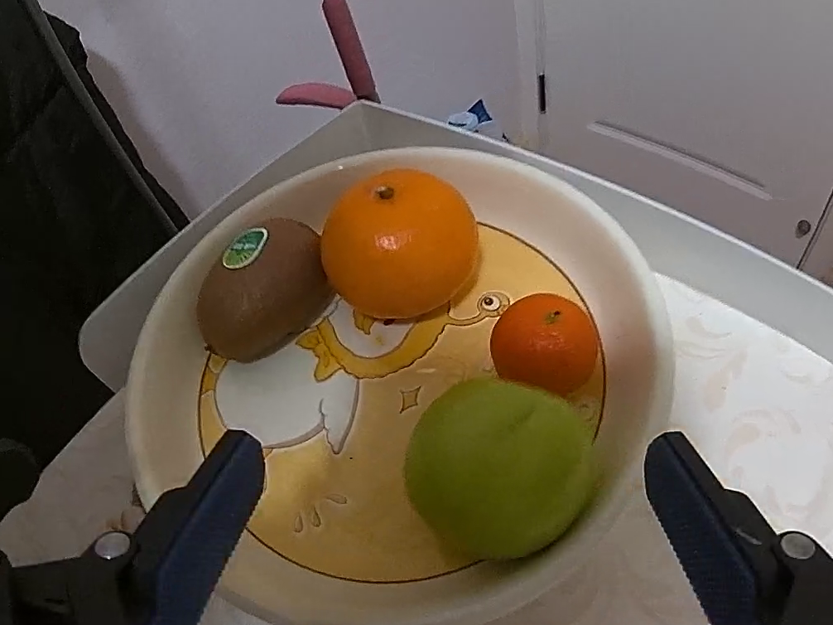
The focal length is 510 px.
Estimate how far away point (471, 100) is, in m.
1.105
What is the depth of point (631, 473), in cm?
12.9
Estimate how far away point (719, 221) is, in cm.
113.2
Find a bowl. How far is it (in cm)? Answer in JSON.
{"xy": [335, 555], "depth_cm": 14.9}
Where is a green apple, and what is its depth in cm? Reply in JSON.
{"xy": [501, 462], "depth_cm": 11.6}
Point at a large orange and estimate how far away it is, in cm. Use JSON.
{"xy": [400, 241], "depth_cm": 17.3}
